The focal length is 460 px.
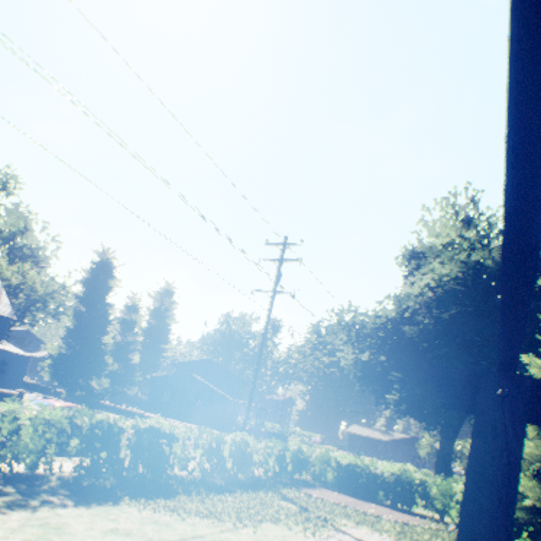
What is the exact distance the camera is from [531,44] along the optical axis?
18.3 inches

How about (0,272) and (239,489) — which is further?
(0,272)

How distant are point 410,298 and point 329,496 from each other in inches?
727

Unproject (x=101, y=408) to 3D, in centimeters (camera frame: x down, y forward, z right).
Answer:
(1329, 4118, -1615)

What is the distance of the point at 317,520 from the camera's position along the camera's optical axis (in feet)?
45.7

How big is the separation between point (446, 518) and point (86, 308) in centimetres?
3482

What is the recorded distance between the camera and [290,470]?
22.6 m

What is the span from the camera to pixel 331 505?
17326mm

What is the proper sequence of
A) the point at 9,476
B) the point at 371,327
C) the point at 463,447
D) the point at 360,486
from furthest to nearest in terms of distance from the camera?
the point at 463,447 > the point at 371,327 > the point at 360,486 > the point at 9,476

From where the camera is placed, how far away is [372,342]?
40.0 metres

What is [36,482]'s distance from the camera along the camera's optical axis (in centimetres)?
976

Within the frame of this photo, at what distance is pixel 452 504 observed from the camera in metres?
22.0

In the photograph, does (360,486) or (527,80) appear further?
(360,486)

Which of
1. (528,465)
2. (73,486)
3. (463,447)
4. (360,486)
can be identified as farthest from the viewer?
(463,447)

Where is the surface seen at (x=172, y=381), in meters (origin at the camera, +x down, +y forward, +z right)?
(15.83, 62.51, -13.88)

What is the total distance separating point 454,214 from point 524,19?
125 feet

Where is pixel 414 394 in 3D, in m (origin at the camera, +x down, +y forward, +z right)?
(9.87, 36.57, 10.99)

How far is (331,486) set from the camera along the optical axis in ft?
79.6

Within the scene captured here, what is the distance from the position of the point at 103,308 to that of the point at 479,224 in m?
32.9

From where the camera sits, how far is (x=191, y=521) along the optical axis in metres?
9.89

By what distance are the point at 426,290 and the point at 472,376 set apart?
3479 centimetres

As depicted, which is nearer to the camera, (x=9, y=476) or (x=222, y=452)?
(x=9, y=476)

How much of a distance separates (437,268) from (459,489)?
50.6 ft
